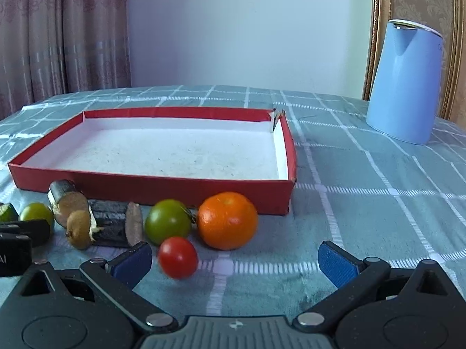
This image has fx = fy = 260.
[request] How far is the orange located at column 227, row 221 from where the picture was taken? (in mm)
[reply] 173 mm from the camera.
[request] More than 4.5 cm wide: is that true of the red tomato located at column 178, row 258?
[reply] Nope.
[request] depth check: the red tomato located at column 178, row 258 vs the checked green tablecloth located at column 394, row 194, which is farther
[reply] The checked green tablecloth is the more distant one.
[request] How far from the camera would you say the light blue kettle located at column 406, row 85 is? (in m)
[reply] About 0.373 m from the camera.
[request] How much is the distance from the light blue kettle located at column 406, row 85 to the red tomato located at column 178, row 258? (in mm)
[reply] Just about 468 mm.
